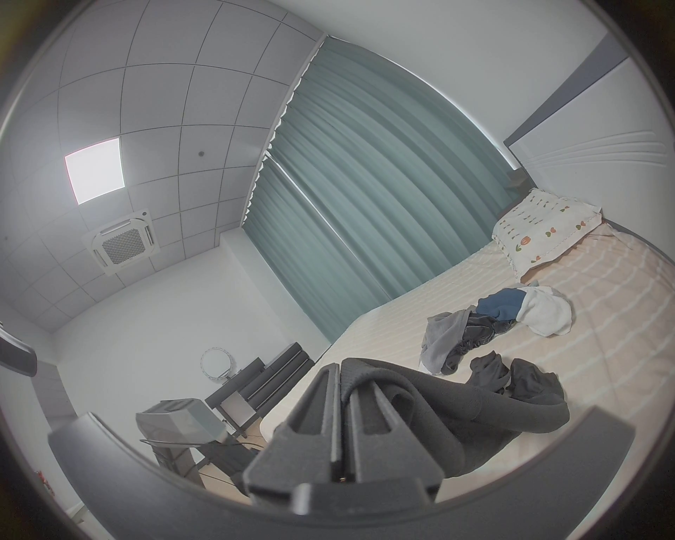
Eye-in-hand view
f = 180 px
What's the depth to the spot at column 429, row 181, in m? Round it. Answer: 1.4
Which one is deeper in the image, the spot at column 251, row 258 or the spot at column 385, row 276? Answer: spot at column 251, row 258
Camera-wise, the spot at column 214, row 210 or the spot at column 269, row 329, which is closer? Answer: spot at column 214, row 210
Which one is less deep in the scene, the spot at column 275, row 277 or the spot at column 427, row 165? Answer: spot at column 427, row 165
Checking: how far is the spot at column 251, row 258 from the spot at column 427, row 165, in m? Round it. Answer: 3.1
